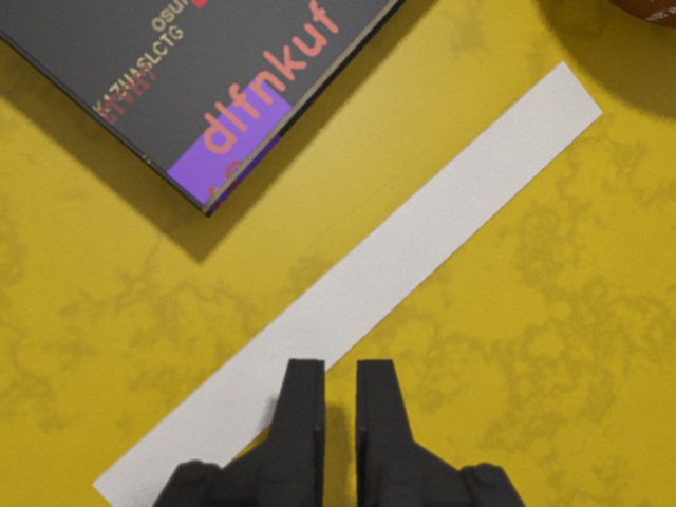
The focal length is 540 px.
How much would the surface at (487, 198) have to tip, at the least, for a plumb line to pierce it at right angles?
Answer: approx. 0°
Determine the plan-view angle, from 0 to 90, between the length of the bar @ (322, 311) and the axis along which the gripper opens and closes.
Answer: approx. 42°
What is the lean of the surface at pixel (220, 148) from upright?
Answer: approx. 90°
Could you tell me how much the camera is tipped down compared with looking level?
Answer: approx. 80°
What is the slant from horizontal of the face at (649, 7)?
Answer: approx. 75°
